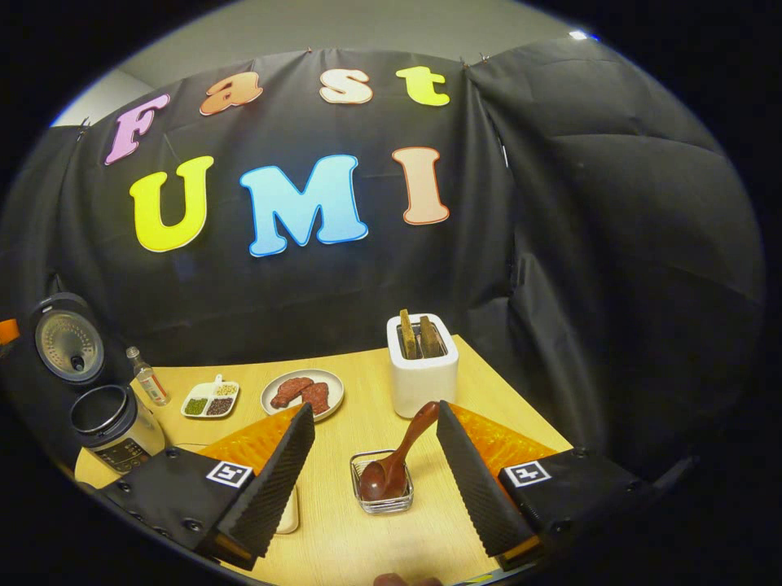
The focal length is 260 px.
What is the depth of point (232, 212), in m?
0.64
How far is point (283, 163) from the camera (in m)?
0.65
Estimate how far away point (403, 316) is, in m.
0.49
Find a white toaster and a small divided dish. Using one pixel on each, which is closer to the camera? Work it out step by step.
White toaster: pixel (423, 370), depth ~ 42.7 cm
Small divided dish: pixel (211, 398), depth ~ 53.0 cm
Compare the depths: 42.7 < 53.0
Closer: white toaster
